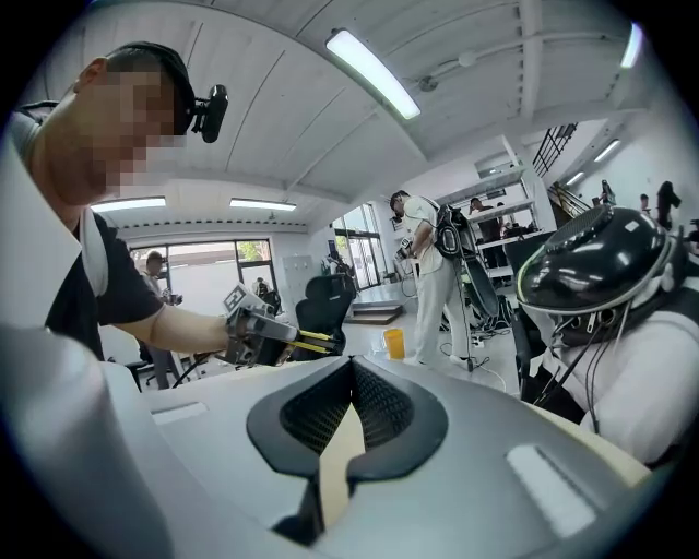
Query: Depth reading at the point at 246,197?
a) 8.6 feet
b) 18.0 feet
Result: a
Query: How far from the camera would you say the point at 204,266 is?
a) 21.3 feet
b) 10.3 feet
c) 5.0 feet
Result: b
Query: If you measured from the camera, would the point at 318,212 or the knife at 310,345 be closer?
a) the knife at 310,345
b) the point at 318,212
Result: a
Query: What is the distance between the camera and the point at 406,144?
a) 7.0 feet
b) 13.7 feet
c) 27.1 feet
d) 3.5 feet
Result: a
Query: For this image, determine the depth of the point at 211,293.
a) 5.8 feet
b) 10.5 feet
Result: b
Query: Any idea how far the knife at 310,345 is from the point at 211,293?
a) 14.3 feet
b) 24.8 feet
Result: a
